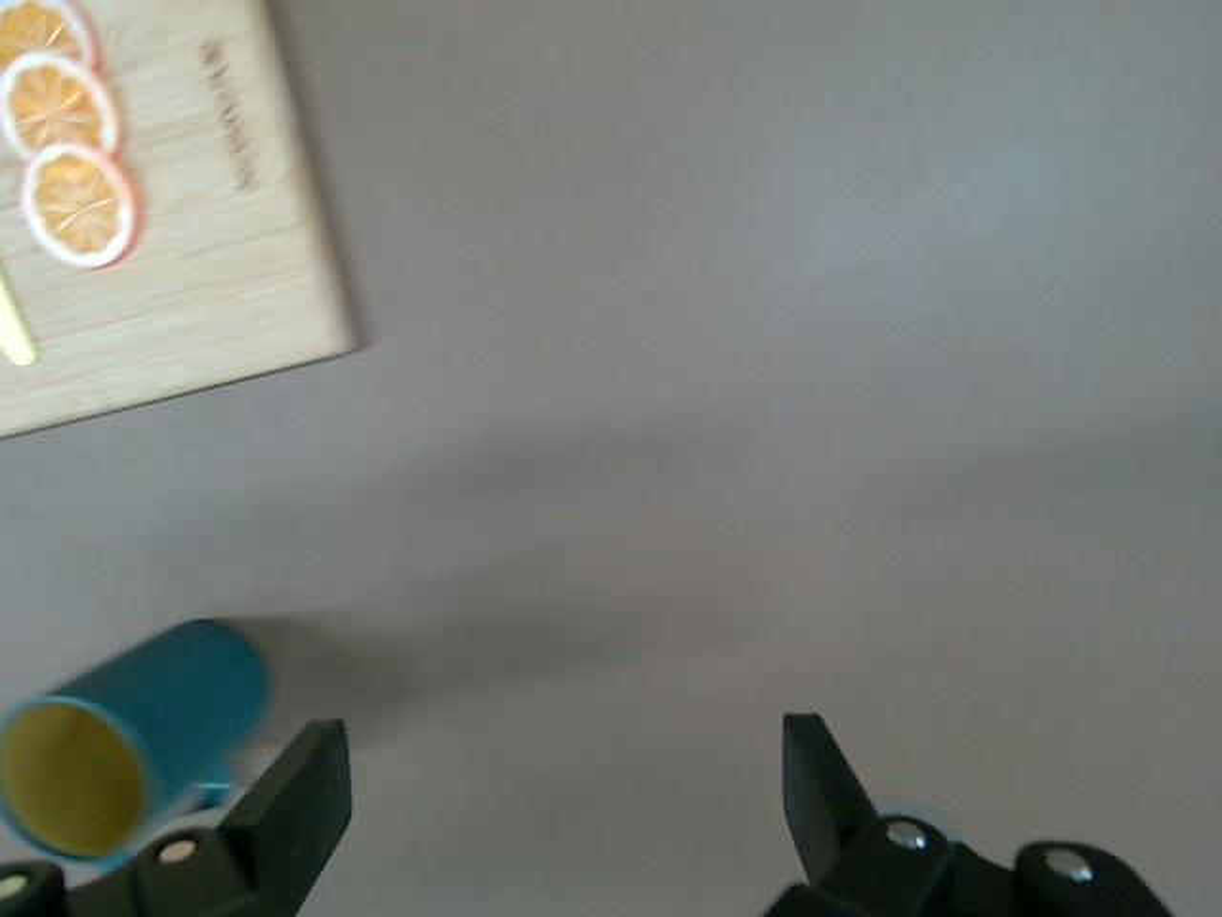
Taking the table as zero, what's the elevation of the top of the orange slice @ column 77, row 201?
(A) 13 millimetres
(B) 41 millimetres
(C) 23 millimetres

C

